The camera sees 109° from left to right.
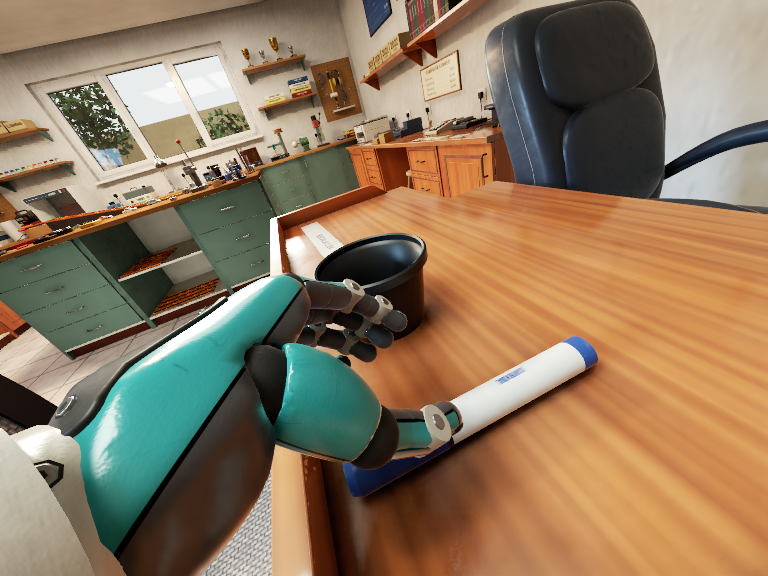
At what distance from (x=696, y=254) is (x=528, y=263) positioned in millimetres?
223

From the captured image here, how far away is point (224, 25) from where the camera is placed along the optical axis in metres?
3.434

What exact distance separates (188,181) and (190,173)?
7.551ft

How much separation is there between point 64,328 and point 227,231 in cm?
137.7

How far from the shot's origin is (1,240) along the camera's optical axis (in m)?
3.346

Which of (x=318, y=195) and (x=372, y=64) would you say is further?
(x=318, y=195)

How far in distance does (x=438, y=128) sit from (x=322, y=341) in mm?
2324

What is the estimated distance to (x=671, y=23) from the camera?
107.5 centimetres

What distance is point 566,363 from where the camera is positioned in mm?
138

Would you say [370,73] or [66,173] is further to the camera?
[66,173]

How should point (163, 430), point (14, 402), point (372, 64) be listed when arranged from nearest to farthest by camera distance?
point (163, 430) < point (14, 402) < point (372, 64)

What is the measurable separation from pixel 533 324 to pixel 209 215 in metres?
2.442

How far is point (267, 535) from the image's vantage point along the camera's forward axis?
443 mm

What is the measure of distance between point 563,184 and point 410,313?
65.9 centimetres

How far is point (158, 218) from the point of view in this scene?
256.8cm

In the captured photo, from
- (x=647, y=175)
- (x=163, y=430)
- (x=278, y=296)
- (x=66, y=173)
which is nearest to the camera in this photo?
(x=163, y=430)

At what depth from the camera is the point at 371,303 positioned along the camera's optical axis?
0.382 feet

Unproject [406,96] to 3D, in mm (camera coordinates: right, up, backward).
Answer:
(248, 2114, -3058)

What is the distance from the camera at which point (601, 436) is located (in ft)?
0.397

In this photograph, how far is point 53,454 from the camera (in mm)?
33

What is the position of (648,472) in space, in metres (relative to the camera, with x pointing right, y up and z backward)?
(0.102, -0.071, -0.107)

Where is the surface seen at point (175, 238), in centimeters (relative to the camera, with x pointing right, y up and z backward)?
(-201.6, 47.9, -267.9)

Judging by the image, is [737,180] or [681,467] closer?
[681,467]
